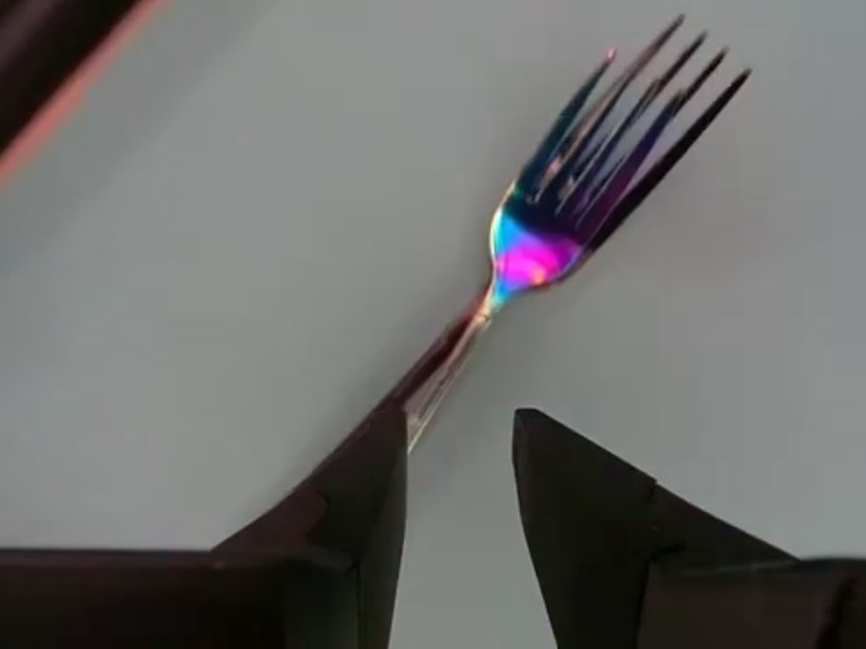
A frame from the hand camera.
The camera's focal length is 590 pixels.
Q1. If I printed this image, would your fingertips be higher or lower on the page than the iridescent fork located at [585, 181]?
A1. lower

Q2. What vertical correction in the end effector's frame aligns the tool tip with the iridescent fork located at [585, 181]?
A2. 4.0 cm up

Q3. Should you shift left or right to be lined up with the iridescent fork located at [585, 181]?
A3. right

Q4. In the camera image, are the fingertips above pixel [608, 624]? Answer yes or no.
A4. yes

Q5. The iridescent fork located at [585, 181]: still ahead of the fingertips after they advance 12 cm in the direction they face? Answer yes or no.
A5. no

